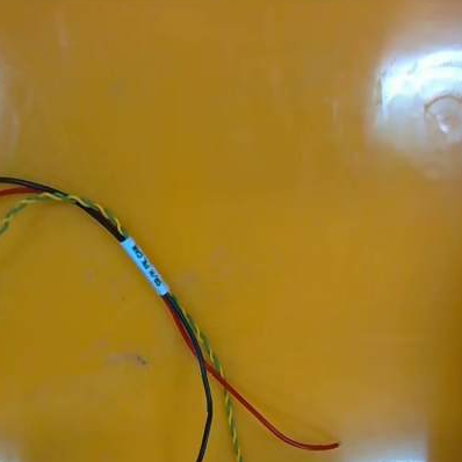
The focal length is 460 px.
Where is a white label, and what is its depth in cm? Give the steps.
Position in the image: (130, 247)
Opposite edges: (125, 240), (166, 294)
Apparent span = sqrt((166 - 125)^2 + (294 - 240)^2) = 68 px
Physical span ≈ 2.4 cm
Depth = focal length * physical span / apparent span = 460 * 2.4 / 68 = 16.2 cm
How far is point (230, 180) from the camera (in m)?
0.16
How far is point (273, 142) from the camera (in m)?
0.16
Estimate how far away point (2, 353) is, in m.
0.18
